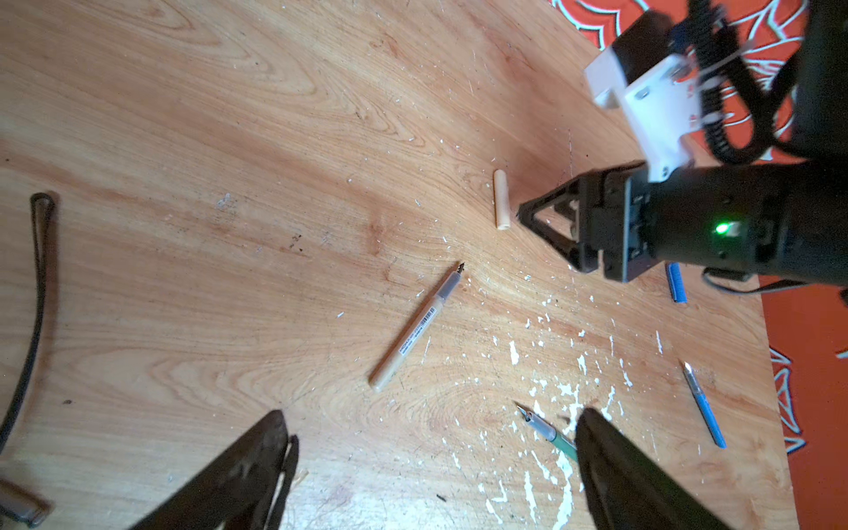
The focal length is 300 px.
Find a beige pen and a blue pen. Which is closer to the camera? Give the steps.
Beige pen: at (381, 376), depth ≈ 22.0 cm
Blue pen: at (702, 402), depth ≈ 40.7 cm
Depths: 22.0 < 40.7
Closer to the camera: beige pen
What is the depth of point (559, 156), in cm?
38.1
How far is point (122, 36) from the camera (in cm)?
19.1
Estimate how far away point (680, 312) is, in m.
0.442
